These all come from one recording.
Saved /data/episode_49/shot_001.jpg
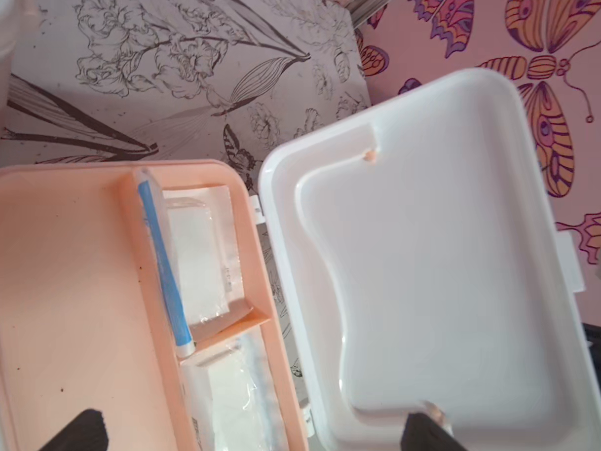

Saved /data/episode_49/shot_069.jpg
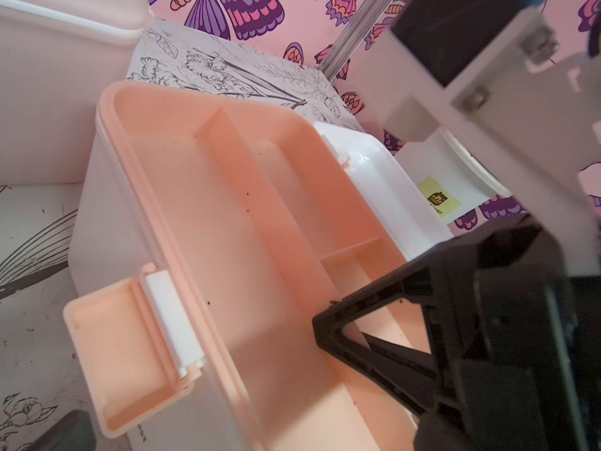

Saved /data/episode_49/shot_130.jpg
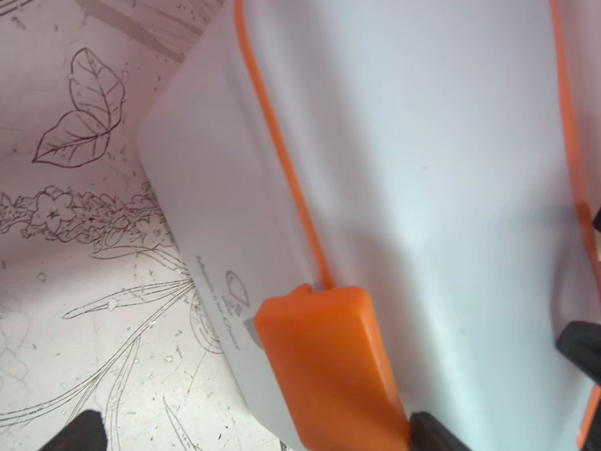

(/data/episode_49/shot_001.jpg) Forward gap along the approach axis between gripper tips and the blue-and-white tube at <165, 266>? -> about 94mm
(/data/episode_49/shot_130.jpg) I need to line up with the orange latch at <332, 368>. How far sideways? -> 20mm right
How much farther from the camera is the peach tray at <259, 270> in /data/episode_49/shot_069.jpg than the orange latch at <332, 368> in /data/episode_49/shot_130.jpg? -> 99mm
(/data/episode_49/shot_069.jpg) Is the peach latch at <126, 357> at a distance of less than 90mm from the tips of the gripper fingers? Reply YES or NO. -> YES
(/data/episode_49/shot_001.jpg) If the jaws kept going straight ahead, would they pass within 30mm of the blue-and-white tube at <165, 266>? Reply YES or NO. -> NO
